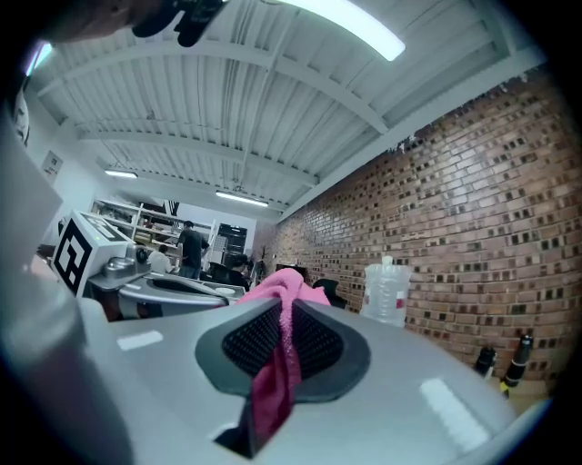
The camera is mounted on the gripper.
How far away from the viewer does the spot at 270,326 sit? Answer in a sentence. Relative to the camera, the spot at 270,326 sits at a depth of 85 millimetres.
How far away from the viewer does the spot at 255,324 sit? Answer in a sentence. Relative to the camera, the spot at 255,324 sits at a depth of 70 millimetres.
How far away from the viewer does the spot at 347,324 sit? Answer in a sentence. Relative to the camera, the spot at 347,324 sits at a depth of 63 millimetres.
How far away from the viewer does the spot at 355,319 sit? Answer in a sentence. Relative to the camera, the spot at 355,319 sits at a depth of 68 millimetres.
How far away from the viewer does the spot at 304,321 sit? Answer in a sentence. Relative to the camera, the spot at 304,321 sits at a depth of 86 millimetres.
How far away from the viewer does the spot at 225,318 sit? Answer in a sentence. Relative to the camera, the spot at 225,318 sits at a depth of 62 millimetres.
